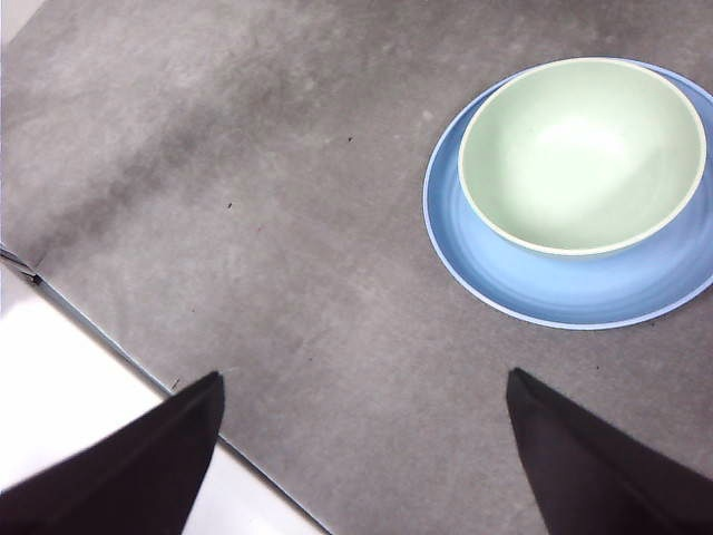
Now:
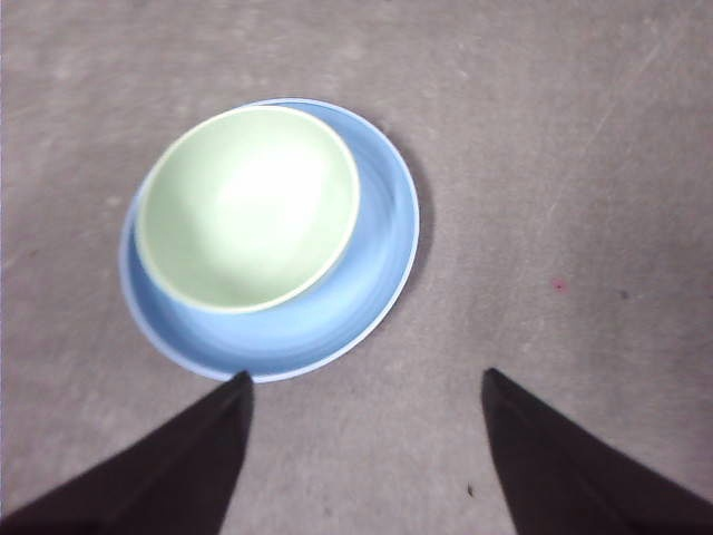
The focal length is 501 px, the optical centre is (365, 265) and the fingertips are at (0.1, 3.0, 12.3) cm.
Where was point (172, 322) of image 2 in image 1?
[448, 236]
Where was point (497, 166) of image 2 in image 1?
out of view
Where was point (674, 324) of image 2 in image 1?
out of view
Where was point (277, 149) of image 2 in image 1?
[609, 109]
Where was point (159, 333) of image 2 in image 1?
[437, 241]
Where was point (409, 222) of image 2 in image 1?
out of view
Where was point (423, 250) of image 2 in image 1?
out of view
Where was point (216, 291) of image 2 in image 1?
[504, 222]
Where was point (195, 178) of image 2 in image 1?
[518, 115]
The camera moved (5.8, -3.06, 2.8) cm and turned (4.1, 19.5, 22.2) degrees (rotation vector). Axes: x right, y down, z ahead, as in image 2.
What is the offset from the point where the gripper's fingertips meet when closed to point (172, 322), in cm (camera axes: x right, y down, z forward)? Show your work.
In image 1: (448, 236)
Lens distortion: small
With the camera's turn undone = (448, 236) rotated by (-4.1, -19.5, -22.2) degrees = (270, 275)
Parallax in x = 270 - 172 = 98 px
Pixels from centre = 270 - 365 = -95 px
Depth = (focal length × move right - pixels from centre × move ahead) / parallax = (501 × 5.8 - (-95) × 2.8) / 98 = (2905.8 - (-266)) / 98 = 3171.8 / 98 = 32.4 cm
Right of the camera = (x - centre x) × depth / focal length = (172 - 365) × 32.4 / 501 = -12.5 cm
Down from the camera = (y - centre y) × depth / focal length = (322 - 265) × 32.4 / 501 = 3.7 cm
From the fingertips = (right, down, depth) - fingertips = (-12.5, 3.7, 32.4) - (0.1, 3.0, 12.3) = (-12.6, 0.7, 20.1) cm
Is that point where the fingertips would close? no
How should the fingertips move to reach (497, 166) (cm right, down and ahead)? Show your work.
In image 1: out of view, so can't triangulate
Estimated depth ≈ 35.2 cm
Right of the camera = (x - centre x) × depth / focal length = (497 - 365) × 35.2 / 501 = 9.3 cm
Down from the camera = (y - centre y) × depth / focal length = (166 - 265) × 35.2 / 501 = -7.0 cm
From the fingertips = (right, down, depth) - fingertips = (9.3, -7.0, 35.2) - (0.1, 3.0, 12.3) = (9.2, -10.0, 22.9) cm
Is that point where the fingertips would close? no
